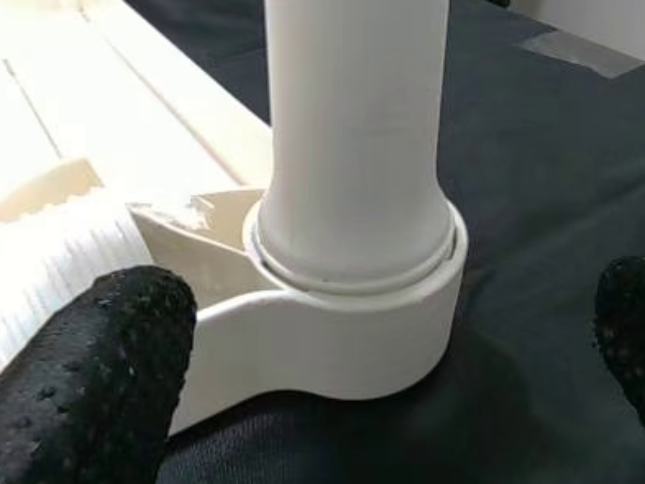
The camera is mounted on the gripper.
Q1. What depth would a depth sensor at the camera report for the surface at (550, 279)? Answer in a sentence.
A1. I'd say 244 millimetres.

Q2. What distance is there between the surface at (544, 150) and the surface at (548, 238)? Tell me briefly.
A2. Estimated: 69 millimetres.

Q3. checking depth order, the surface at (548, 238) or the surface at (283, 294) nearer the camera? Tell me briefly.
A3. the surface at (283, 294)

